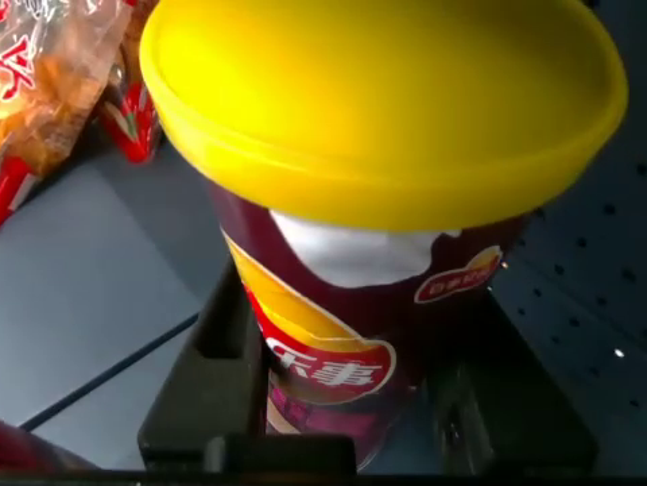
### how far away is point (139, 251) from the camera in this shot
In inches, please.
12.8 in.

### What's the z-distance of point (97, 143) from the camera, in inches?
15.4 in.

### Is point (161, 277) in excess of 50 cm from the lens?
No.

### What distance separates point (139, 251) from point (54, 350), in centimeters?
8.7 cm.

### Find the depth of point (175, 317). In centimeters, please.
29.2 cm.

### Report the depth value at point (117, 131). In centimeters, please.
36.7 cm.

